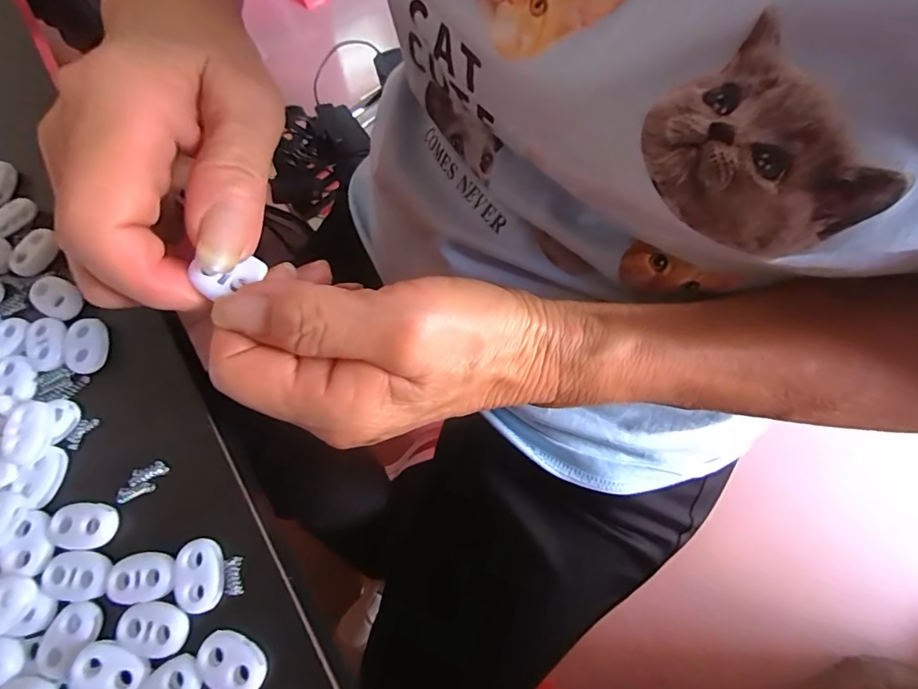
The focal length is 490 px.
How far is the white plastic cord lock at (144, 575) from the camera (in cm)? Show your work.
Endpoints: (106, 582), (173, 582)
True size ~ 2.2 cm
Apparent size = 173 - 106 = 67 px
Depth = focal length * true size / apparent size = 490 * 2.2 / 67 = 16.1 cm
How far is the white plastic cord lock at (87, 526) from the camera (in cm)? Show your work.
Endpoints: (47, 527), (118, 527)
True size ~ 2.5 cm
Apparent size = 118 - 47 = 71 px
Depth = focal length * true size / apparent size = 490 * 2.5 / 71 = 17.3 cm
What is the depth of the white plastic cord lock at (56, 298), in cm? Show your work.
Endpoints: (31, 285), (81, 310)
True size ~ 2.3 cm
Apparent size = sqrt((81 - 31)**2 + (310 - 285)**2) = 56 px
Depth = focal length * true size / apparent size = 490 * 2.3 / 56 = 20.1 cm
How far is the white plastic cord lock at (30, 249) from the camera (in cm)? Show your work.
Endpoints: (52, 231), (14, 274)
True size ~ 2.5 cm
Apparent size = sqrt((52 - 14)**2 + (274 - 231)**2) = 57 px
Depth = focal length * true size / apparent size = 490 * 2.5 / 57 = 21.5 cm
